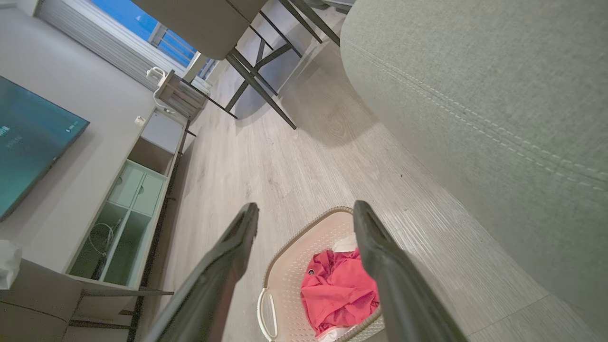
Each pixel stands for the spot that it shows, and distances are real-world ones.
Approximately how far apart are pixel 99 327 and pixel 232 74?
2.695m

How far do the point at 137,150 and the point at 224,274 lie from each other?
2541 millimetres

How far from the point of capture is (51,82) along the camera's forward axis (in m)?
2.323

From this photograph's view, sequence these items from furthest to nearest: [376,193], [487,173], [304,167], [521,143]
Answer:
1. [304,167]
2. [376,193]
3. [487,173]
4. [521,143]

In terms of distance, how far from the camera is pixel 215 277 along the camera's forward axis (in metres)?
0.075

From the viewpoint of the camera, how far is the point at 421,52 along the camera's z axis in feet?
0.849

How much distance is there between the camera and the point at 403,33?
286 mm

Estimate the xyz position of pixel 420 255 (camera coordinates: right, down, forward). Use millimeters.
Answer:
(243, 180, 481)

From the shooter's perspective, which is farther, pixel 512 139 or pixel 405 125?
pixel 405 125

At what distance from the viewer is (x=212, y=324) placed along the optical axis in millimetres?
66

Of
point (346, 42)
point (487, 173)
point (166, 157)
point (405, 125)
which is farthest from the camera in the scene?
point (166, 157)

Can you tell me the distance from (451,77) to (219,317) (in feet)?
0.874

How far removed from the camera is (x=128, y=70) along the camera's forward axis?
10.632ft

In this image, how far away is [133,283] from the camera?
1.365 metres

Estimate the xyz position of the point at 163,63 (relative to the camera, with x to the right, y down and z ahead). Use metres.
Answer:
(-2.006, -1.519, 3.313)

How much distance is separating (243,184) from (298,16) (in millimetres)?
985

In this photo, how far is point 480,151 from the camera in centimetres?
20.6

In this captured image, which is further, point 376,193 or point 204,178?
point 204,178

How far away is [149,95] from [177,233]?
2.680 metres

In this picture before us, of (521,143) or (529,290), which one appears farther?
(529,290)

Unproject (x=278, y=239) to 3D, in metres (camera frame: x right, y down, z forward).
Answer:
(-0.089, 0.250, 0.830)

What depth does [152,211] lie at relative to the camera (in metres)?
1.664

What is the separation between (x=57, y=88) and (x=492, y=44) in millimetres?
3568
